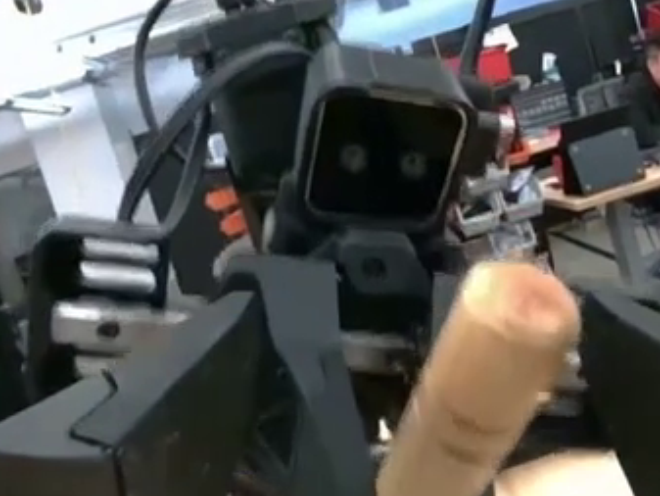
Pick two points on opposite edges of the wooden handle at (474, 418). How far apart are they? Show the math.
True size ≈ 1.6 cm
Edges: (415, 389), (516, 440)
Size in pixels = sqrt((516 - 415)^2 + (440 - 389)^2) = 113 px
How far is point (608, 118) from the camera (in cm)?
223.6
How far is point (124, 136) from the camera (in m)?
4.912
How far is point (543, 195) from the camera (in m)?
2.414
